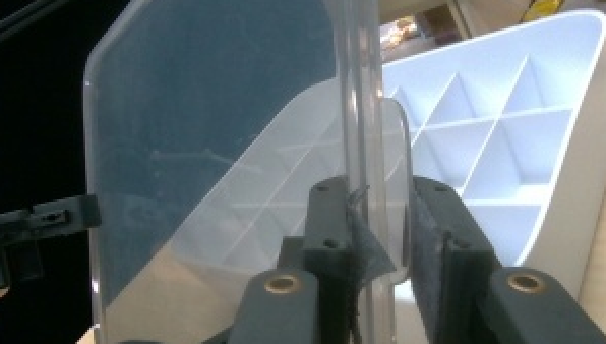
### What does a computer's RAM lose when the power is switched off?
The data stored in it

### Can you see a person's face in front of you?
No, there is no face in view.

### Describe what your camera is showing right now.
Dark gripper fingers are around the edge of a clear plastic piece, with a white compartmented tray behind it on a light brown surface.

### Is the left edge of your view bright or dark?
The upper left edge is very dark, almost black.

### Depth order question: does pixel [285, 304] come after pixel [163, 190] going away from the camera? (yes/no)
No.

### Which is nearest the camera out of pixel [568, 49] and pixel [407, 330]?
Pixel [407, 330].

### Depth estimate for the tray at [517, 123], please. Roughly is fine. Write numbers in words.
Two hundred eighty-seven millimetres.

